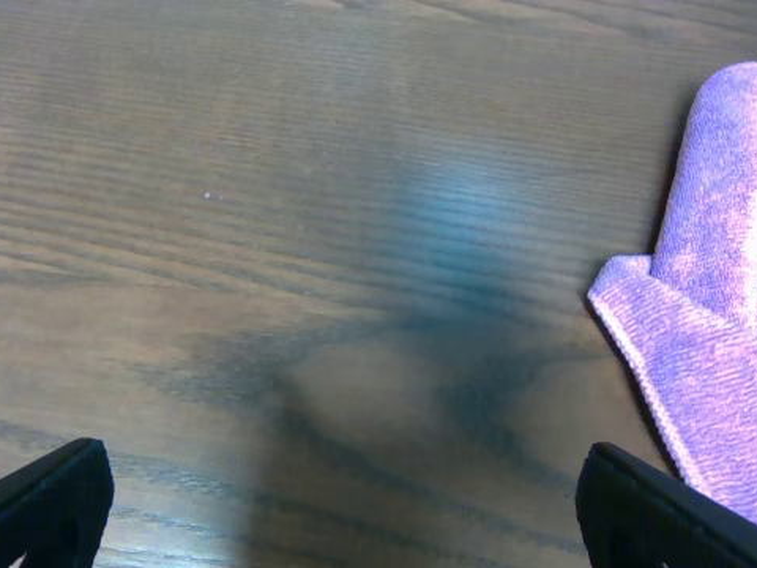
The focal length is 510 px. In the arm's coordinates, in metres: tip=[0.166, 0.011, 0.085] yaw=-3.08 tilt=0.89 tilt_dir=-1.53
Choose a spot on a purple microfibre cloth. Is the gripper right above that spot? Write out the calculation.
Purple microfibre cloth: pixel (719, 308)
Spot straight below the gripper: (330, 494)
Gap right in the picture: about 0.143 m
Gap up in the picture: about 0.062 m
Picture right, in the arm's axes = (cos(yaw), sin(yaw)) = (cos(-3.08), sin(-3.08)) = (-0.998, -0.062)
Picture up, in the arm's axes = (-sin(yaw), cos(yaw)) = (0.062, -0.998)
Move = gap right * picture right + gap up * picture up = 0.143 * (-0.998, -0.062) + 0.062 * (0.062, -0.998) = (-0.139, -0.071) m
Goal = tip + move = (0.166, 0.011) + (-0.139, -0.071) = (0.027, -0.060) m
Distance to move = sqrt((-0.139)^2 + (-0.071)^2) = 0.156 m
Lined up (within 0.02 m)? 0.156 >= 0.02, so no
